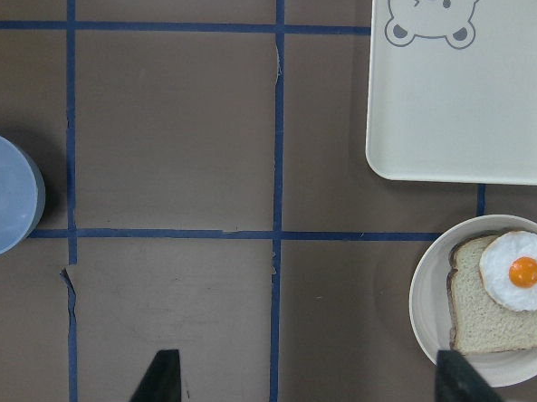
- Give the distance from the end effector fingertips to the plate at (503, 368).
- approximately 44 cm
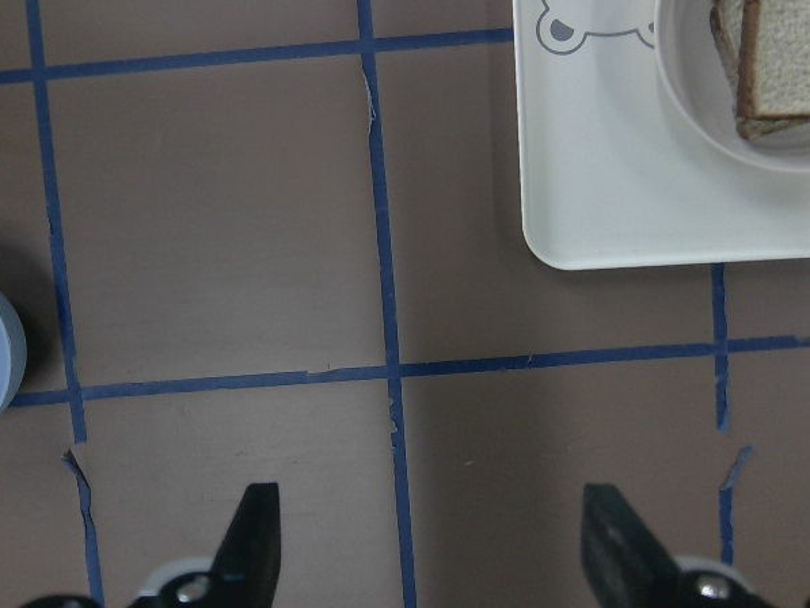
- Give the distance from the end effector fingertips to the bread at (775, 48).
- approximately 42 cm
